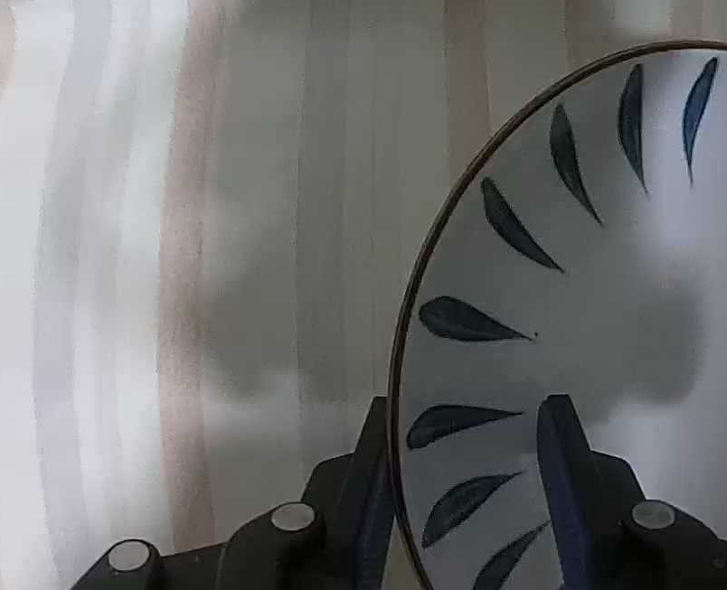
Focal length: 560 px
1. What's the depth to the surface at column 620, row 21? Roughly is fine.
Close to 7 inches.
2. Work out whether the surface at column 456, row 154 or the surface at column 583, row 515 is the more distant one.
The surface at column 456, row 154 is deeper.
3. Say how far the surface at column 266, row 423 is from the surface at column 620, row 21. Roughly is fine.
Around 7 inches.
4. whether the surface at column 662, row 173 is farther from the viewer than the surface at column 217, row 133
Return a boolean.
False
5. How far does the camera sit from the surface at column 266, row 423? Roughly is fine.
I'd estimate 6 inches.
6. What is the distance between the camera and the surface at column 555, row 20? Roughly is fine.
About 7 inches.
